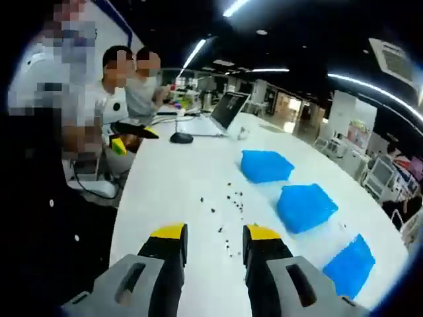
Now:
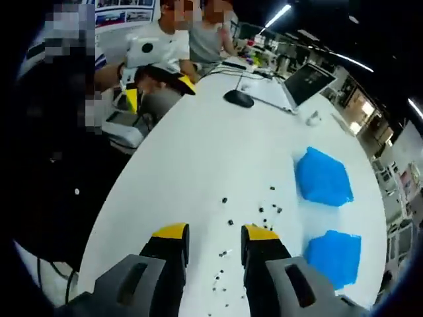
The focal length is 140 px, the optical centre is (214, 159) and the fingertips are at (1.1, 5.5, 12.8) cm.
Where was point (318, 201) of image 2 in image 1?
[268, 180]
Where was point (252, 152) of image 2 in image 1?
[205, 169]
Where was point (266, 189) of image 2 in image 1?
[225, 186]
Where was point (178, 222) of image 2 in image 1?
[174, 223]
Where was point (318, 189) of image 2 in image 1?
[263, 173]
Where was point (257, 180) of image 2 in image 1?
[217, 185]
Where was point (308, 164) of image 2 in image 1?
[247, 161]
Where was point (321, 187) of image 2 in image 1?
[264, 170]
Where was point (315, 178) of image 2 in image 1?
[255, 165]
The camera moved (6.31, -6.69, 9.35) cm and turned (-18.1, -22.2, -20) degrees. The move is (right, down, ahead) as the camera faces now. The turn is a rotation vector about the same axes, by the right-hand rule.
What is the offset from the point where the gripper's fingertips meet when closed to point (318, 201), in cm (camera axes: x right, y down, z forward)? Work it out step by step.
In image 1: (268, 180)
Lens distortion: too large to triangulate
Depth ≈ 24.1 cm
Right of the camera ≈ 23.6 cm
Down from the camera ≈ 9.4 cm
From the fingertips = (right, down, depth) - fingertips = (23.6, 9.4, 24.1) - (1.1, 5.5, 12.8) = (22.5, 3.9, 11.3) cm
Would the fingertips close on that exact spot? no
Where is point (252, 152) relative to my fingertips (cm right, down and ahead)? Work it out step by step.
In image 1: (205, 169)
Lens distortion: small
Corrected for the turn = (205, 169) rotated by (18.1, 22.2, 20) degrees = (266, 130)
Disparity in y = 130 - 152 = -22 px
Pixels from centre = 130 - 159 = -29 px
Depth = (focal length × move down - pixels from centre × move ahead) / disparity = (140 × (-6.69) - (-29) × 9.35) / (-22) = (-936.6 - (-271.15)) / (-22) = -665.45 / (-22) = 30.2 cm
Right of the camera ≈ 8.5 cm
Down from the camera ≈ -1.6 cm
From the fingertips = (right, down, depth) - fingertips = (8.5, -1.6, 30.2) - (1.1, 5.5, 12.8) = (7.4, -7.1, 17.4) cm
Would the fingertips close on that exact spot? no
